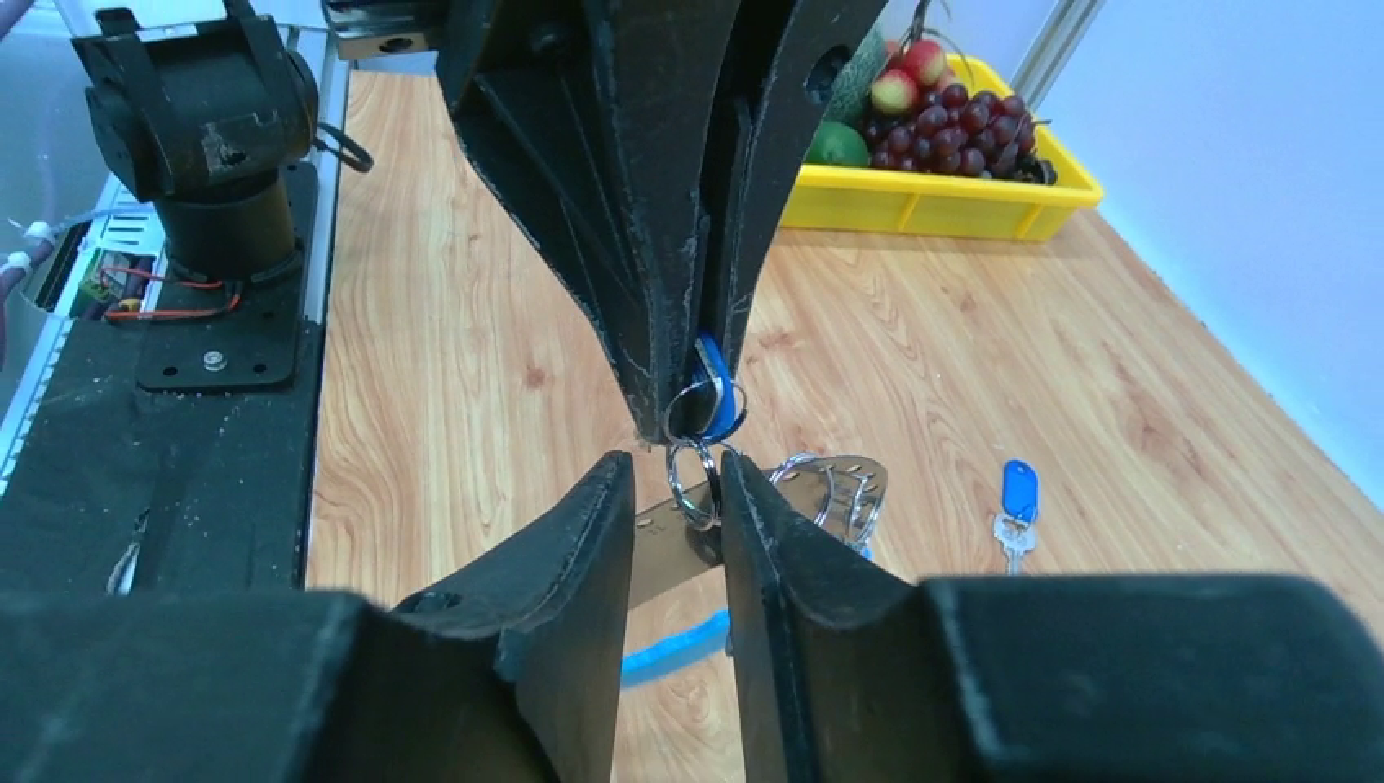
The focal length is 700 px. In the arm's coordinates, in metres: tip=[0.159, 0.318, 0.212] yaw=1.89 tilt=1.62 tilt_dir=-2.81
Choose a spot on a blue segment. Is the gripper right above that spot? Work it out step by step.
Blue segment: at (1020, 477)
Where the gripper would land: (657, 472)
Error right in the image: about 0.269 m
Error up in the image: about 0.173 m
Image right, in the arm's axes = (cos(yaw), sin(yaw)) = (cos(1.89), sin(1.89)) = (-0.314, 0.949)
Image up, in the arm's axes = (-sin(yaw), cos(yaw)) = (-0.949, -0.314)
Move = error right * image right + error up * image up = 0.269 * (-0.314, 0.949) + 0.173 * (-0.949, -0.314) = (-0.249, 0.201) m
Target = tip + move = (0.159, 0.318) + (-0.249, 0.201) = (-0.090, 0.519) m
Length of the move = sqrt((-0.249)^2 + 0.201^2) = 0.320 m
Lined up (within 0.02 m)? 0.320 >= 0.02, so no
